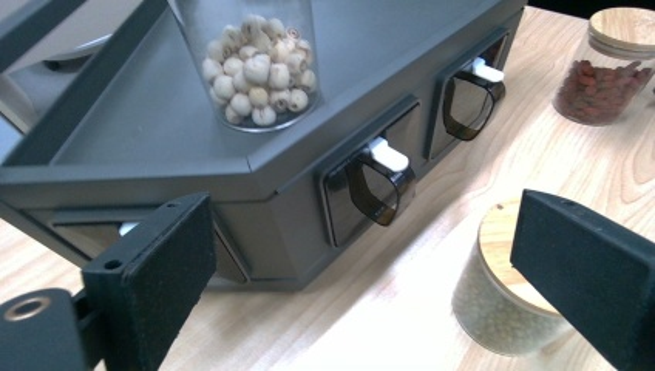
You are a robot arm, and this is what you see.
depth of pixel (x=598, y=163): 28 cm
more remote of pixel (x=91, y=17) and pixel (x=70, y=96): pixel (x=91, y=17)
pixel (x=278, y=262) camera range: 20 cm
farther-by pixel (x=448, y=336) vs pixel (x=166, y=169): 6 cm
